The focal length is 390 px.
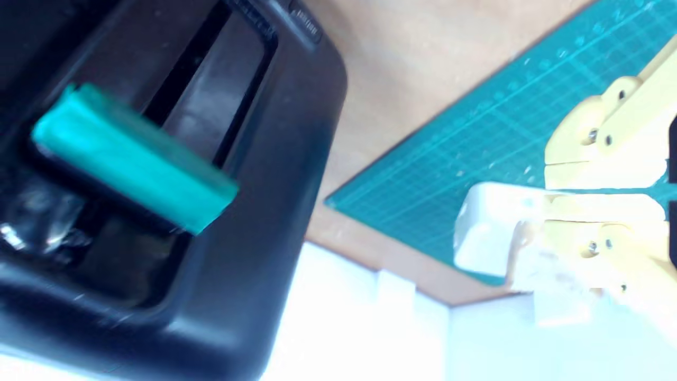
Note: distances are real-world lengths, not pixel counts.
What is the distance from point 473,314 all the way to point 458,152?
43.0 cm

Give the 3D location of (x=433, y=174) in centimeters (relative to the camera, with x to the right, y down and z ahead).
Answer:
(12.1, -2.9, 44.3)

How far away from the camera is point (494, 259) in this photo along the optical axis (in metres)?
0.45

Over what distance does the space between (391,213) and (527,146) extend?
19.8 centimetres

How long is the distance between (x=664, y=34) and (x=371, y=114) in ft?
0.74

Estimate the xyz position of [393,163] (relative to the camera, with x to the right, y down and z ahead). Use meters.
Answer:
(0.075, -0.041, 0.441)

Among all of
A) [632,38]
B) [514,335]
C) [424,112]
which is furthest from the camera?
[514,335]

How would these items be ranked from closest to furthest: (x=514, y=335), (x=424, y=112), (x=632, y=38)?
(x=632, y=38), (x=424, y=112), (x=514, y=335)

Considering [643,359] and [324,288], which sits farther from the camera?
[324,288]

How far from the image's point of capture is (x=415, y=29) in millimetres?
302

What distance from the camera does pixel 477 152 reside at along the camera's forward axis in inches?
15.65

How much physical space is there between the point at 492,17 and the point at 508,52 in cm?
3.4

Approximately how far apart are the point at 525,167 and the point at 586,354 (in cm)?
31.2

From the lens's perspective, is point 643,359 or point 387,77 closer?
point 387,77

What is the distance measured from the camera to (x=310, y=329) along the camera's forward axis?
2.033 ft

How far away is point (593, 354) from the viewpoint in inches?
20.67

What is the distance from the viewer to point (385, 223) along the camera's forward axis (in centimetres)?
55.9

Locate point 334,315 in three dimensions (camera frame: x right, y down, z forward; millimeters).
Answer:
(12, 188, 647)

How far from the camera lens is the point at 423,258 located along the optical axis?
24.98 inches

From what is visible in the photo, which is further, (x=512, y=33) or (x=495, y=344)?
(x=495, y=344)

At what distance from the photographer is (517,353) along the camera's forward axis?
2.029ft

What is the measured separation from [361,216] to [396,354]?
0.28 m

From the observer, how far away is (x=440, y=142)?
1.299ft
